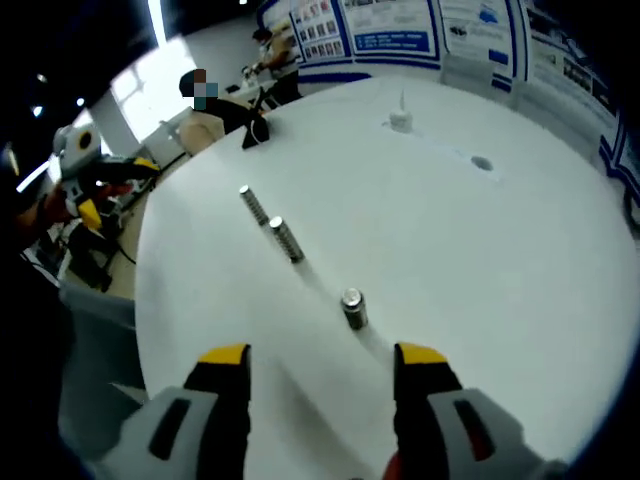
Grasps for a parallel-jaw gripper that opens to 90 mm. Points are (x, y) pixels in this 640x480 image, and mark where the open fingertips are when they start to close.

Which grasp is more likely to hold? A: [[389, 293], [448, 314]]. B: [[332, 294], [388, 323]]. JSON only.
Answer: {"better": "B", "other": "misses"}

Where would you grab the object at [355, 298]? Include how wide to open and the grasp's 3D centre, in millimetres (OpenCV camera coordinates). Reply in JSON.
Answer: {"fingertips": [[332, 320], [380, 306]], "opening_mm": 37, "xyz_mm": [24, 49, 149]}

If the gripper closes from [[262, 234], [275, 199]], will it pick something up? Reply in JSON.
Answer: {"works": false, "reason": "misses"}

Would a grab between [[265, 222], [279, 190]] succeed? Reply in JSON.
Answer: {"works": false, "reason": "misses"}

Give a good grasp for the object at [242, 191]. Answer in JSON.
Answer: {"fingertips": [[251, 217], [260, 198]]}

